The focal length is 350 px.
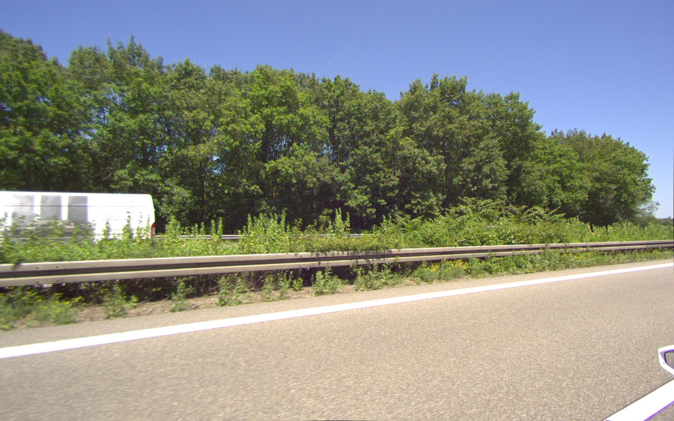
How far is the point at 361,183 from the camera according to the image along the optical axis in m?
38.5

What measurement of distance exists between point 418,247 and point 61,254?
691 cm

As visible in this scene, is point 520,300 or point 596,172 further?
point 596,172

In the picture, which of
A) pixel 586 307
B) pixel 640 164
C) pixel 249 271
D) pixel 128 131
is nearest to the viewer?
pixel 586 307

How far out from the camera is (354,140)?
39.2 metres

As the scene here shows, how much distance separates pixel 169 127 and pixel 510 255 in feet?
124

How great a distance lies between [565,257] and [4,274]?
43.3ft

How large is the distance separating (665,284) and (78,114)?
1653 inches

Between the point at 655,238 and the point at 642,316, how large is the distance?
14.5 metres

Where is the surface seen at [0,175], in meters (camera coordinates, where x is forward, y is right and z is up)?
(26.24, -25.71, 2.76)

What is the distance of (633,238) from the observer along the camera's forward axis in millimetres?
14658

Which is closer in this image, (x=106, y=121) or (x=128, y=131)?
(x=106, y=121)

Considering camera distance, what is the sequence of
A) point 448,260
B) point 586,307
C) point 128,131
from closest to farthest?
point 586,307 → point 448,260 → point 128,131

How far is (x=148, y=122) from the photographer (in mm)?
31050

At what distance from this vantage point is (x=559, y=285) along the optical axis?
7.47 metres

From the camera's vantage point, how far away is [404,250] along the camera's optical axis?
27.1 feet

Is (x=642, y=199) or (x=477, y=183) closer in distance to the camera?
(x=477, y=183)

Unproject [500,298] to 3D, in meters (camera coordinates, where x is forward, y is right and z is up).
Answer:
(6.28, 2.92, -1.49)

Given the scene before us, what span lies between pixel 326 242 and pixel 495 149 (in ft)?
139

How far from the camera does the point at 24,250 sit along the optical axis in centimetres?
497

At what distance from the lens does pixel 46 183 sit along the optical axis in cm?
3419

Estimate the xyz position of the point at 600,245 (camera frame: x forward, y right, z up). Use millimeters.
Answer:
(13180, 9932, -1189)

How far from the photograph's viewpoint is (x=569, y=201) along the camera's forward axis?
51534 mm
